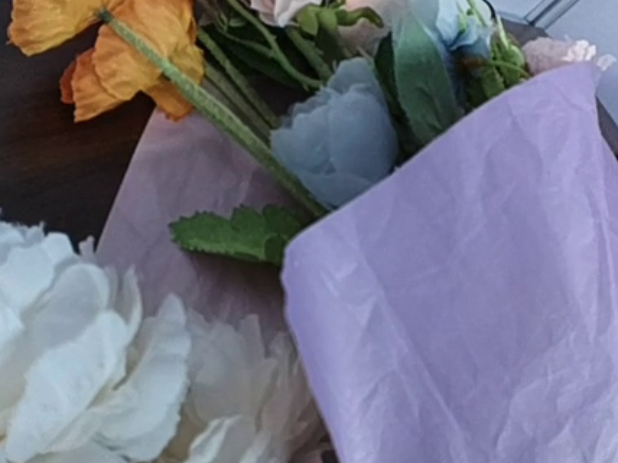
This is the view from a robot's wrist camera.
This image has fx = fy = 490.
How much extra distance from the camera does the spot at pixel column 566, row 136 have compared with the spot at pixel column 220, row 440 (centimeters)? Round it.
Estimated 3 centimetres.
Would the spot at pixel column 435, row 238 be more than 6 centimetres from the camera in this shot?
yep
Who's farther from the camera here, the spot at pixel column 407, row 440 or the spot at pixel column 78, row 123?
The spot at pixel column 78, row 123 is deeper.
